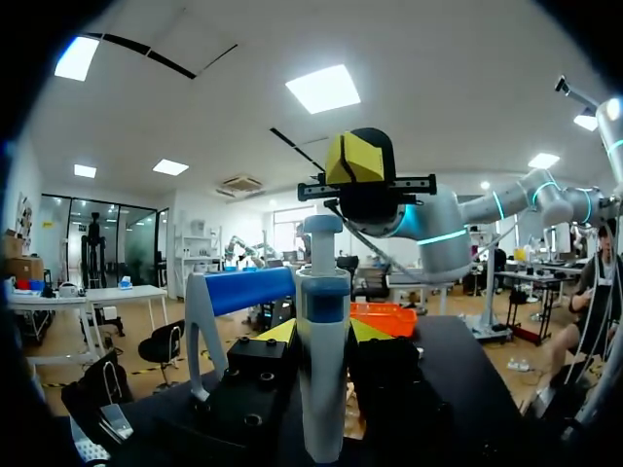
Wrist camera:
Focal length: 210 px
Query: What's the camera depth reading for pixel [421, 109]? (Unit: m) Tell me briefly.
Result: 1.82 meters from the camera.
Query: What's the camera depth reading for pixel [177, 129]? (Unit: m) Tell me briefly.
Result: 1.89 meters from the camera.
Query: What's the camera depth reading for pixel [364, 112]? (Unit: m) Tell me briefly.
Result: 2.02 meters from the camera.
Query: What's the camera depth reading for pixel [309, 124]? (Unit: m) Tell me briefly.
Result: 2.28 meters from the camera.
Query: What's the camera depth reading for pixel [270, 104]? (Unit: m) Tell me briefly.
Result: 1.83 meters from the camera.
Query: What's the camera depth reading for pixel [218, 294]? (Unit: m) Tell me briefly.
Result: 0.30 meters from the camera.
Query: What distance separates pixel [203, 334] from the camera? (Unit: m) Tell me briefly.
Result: Roughly 0.25 meters from the viewpoint.
